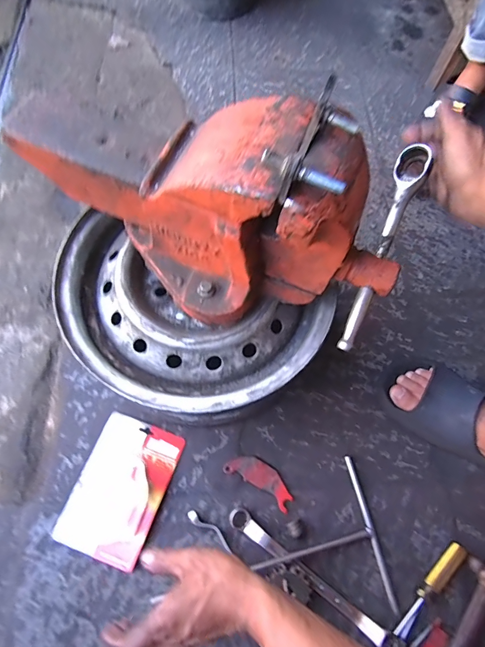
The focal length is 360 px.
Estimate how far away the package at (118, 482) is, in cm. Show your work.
Edge pixels: (147, 423), (90, 557)
True size: about 20.1 cm
Apparent size = sqrt((147 - 90)^2 + (557 - 423)^2) = 146 px
Depth = focal length * true size / apparent size = 360 * 20.1 / 146 = 49.6 cm
